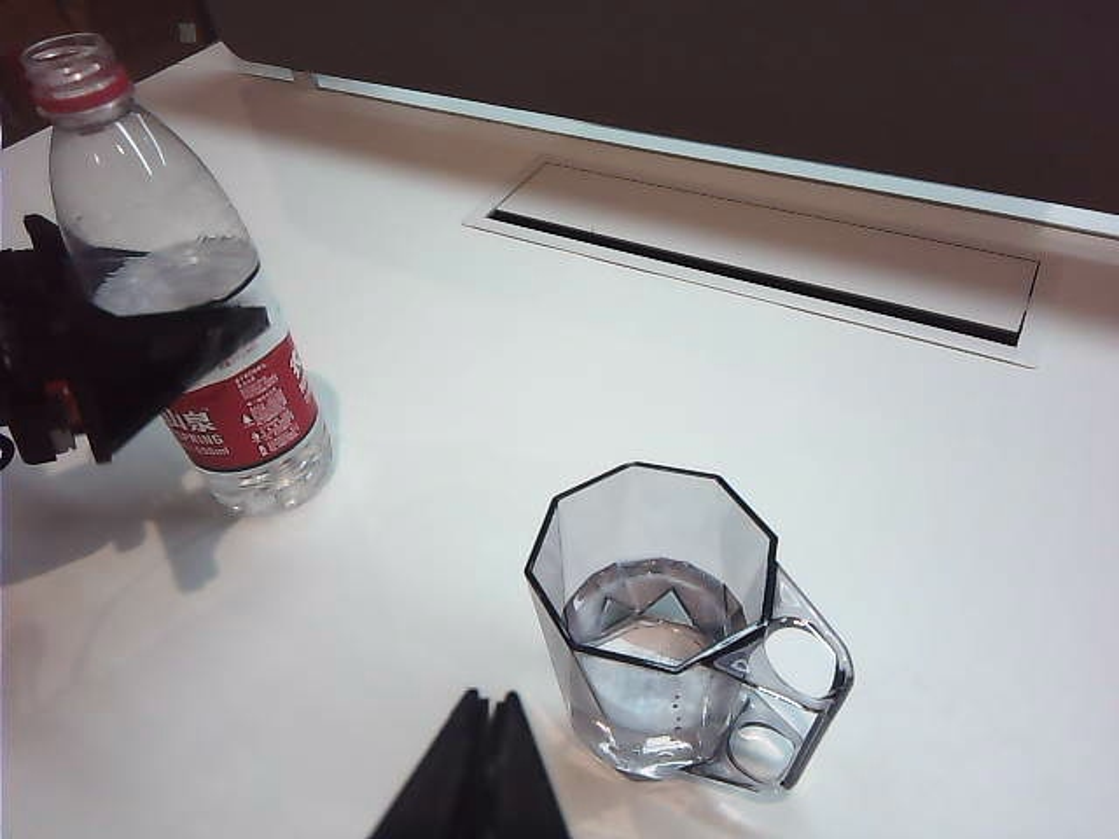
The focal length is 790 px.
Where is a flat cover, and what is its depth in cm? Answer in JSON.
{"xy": [770, 254], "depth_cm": 55.1}
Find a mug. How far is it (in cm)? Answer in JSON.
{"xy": [656, 612], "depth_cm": 33.6}
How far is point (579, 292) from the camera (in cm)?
53.6
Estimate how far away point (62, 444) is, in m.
0.304
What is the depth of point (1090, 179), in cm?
50.5
